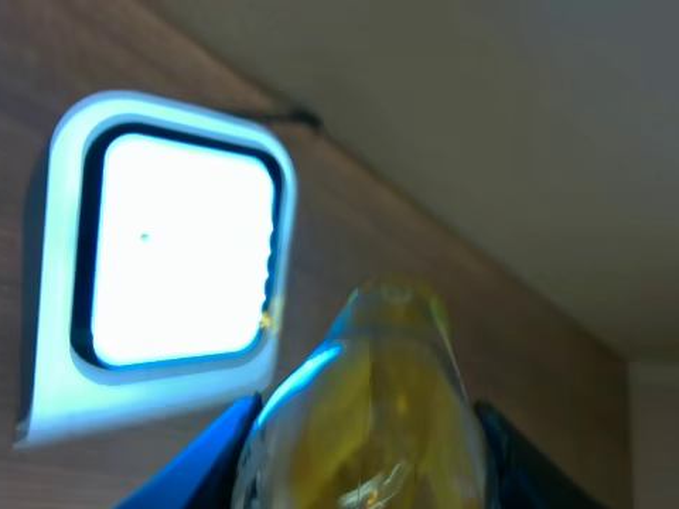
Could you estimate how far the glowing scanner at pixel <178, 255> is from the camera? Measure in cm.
Looks like 16.1 centimeters.
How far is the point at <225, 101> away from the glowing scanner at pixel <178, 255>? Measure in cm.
15.2 centimeters
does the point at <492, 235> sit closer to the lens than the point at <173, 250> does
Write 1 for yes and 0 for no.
0
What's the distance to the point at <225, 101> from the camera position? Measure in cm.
I'd say 28.0 centimeters.
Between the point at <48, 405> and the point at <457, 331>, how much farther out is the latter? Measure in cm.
It's 25.8 centimeters deeper.
